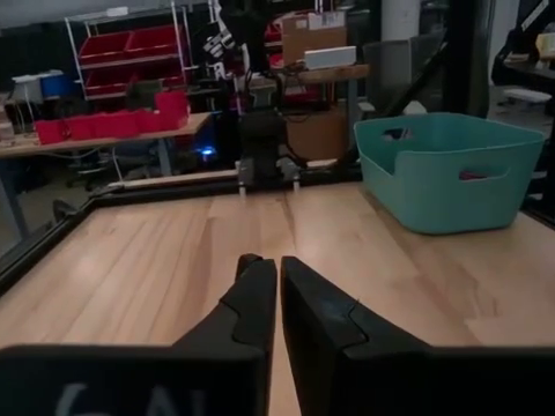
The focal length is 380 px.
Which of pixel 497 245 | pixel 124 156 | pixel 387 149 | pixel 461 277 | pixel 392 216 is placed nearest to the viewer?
pixel 461 277

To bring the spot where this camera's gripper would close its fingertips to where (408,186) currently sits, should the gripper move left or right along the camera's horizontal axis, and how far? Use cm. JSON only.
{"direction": "right", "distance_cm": 17.0}

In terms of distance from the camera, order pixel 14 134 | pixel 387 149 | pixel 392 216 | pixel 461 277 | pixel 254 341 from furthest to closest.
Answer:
pixel 14 134, pixel 387 149, pixel 392 216, pixel 461 277, pixel 254 341

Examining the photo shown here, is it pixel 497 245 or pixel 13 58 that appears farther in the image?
pixel 13 58

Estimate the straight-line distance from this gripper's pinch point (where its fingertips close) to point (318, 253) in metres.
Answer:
0.40

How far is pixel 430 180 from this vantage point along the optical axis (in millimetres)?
488

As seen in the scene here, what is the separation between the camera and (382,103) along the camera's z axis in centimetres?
286.7

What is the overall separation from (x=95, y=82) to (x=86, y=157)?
2.784ft

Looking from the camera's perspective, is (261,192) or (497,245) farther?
(261,192)

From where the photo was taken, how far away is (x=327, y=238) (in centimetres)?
54.3

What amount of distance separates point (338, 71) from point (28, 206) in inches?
126.76

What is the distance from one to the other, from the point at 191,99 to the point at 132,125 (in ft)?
4.08

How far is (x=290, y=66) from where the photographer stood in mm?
2236

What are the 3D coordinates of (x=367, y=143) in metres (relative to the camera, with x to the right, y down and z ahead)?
(0.165, -0.119, 0.713)

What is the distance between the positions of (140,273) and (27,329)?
14.4cm

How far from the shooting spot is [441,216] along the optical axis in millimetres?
510

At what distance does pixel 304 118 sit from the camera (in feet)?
7.90

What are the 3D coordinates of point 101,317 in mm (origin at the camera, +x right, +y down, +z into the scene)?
(-198, 123, 404)

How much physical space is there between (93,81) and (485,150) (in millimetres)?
4436

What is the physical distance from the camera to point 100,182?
154.20 inches

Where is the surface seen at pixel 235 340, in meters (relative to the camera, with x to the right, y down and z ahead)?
(-0.007, 0.021, 0.060)

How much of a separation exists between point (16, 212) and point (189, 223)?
2.68 metres

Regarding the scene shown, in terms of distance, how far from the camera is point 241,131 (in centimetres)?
71.9

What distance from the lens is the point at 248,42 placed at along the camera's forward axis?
1.919ft

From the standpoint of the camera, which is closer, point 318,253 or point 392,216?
point 318,253

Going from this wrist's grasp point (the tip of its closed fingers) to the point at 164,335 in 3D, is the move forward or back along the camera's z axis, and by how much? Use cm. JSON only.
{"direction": "forward", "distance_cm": 25.8}

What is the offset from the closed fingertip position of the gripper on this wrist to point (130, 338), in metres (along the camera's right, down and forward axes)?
(-0.151, 0.112, 0.257)
